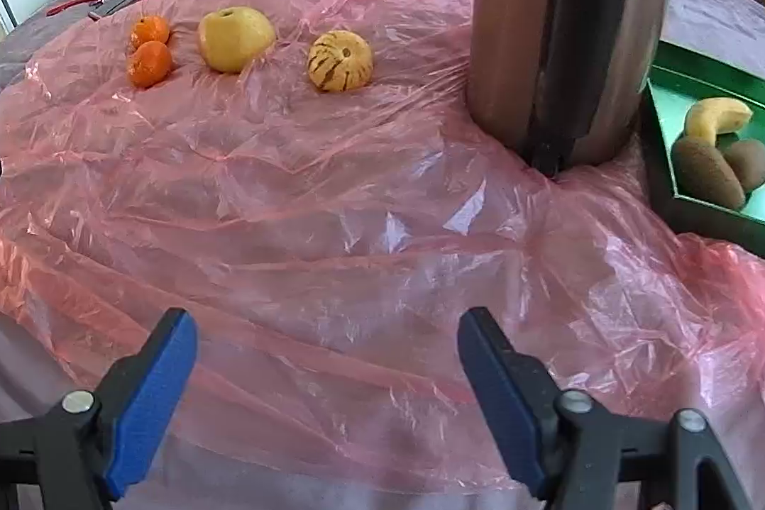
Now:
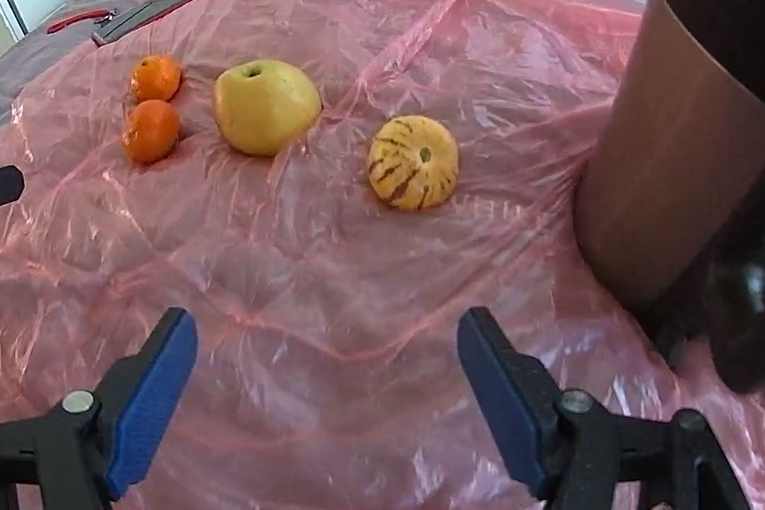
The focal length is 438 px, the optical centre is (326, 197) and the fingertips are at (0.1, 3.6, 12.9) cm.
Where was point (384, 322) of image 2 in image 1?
[318, 149]
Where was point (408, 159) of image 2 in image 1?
[333, 54]
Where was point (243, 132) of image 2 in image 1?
[219, 54]
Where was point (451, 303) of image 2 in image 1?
[364, 133]
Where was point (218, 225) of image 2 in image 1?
[203, 110]
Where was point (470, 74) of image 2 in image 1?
[385, 10]
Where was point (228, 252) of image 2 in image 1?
[211, 123]
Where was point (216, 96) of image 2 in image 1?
[200, 34]
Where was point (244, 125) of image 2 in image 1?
[220, 49]
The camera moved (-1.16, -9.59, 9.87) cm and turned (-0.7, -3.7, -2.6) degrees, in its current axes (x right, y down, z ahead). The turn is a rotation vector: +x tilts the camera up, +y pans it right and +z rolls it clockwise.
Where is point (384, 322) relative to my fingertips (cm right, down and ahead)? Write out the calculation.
Match in image 1: (318, 149)
Lens distortion: small
Corrected for the turn = (318, 149) rotated by (0.7, 3.7, 2.6) degrees = (349, 144)
Shift in y = 144 - 322 = -178 px
Pixels from centre = 144 - 197 = -53 px
Depth = (focal length · move down - pixels from centre · move ahead) / shift = (438 · (-9.59) - (-53) · 9.87) / (-178) = (-4200.42 - (-523.11)) / (-178) = -3677.31 / (-178) = 20.7 cm
Right of the camera ≈ 2.8 cm
Down from the camera ≈ 6.1 cm
Offset = (right, down, depth) - fingertips = (2.8, 6.1, 20.7) - (0.1, 3.6, 12.9) = (2.7, 2.5, 7.8) cm
Between the fingers? no
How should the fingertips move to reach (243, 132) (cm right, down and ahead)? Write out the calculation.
Match in image 1: (219, 54)
Lens distortion: too large to triangulate
Estimated depth ≈ 28.0 cm
Right of the camera ≈ -5.4 cm
Down from the camera ≈ -4.3 cm
Offset = (right, down, depth) - fingertips = (-5.4, -4.3, 28.0) - (0.1, 3.6, 12.9) = (-5.5, -7.9, 15.1) cm
Between the fingers? no
